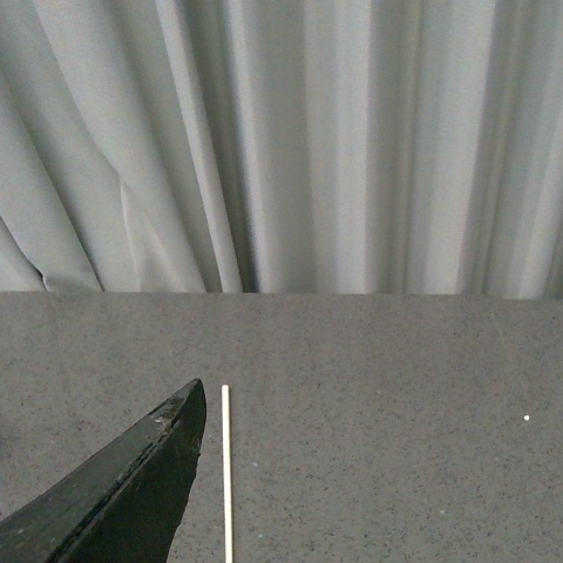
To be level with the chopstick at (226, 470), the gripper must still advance 8 inches.
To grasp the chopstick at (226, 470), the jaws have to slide left.
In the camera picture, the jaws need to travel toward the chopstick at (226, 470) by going down.
